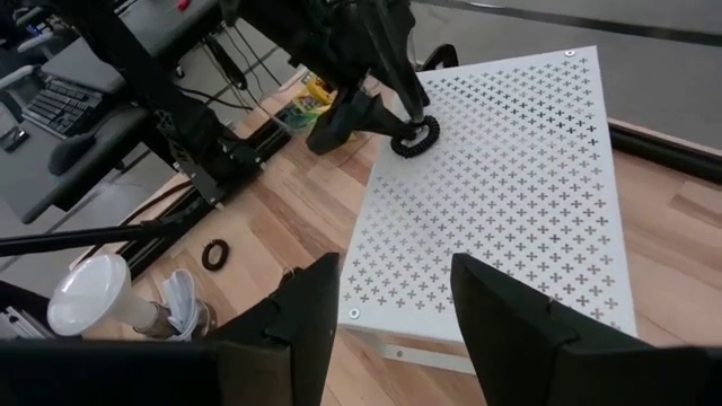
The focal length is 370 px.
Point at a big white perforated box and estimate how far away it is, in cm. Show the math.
Location: (502, 197)
Opposite edges: (356, 227), (616, 190)
Size in pixels = √((616 − 356)² + (227 − 190)²) = 263 px
True size ≈ 21.9 cm
Distance = focal length × true size / size in pixels = 370 × 21.9 / 263 = 30.8 cm
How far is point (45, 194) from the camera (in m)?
0.825
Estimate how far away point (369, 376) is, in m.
0.410
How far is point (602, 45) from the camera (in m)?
1.774
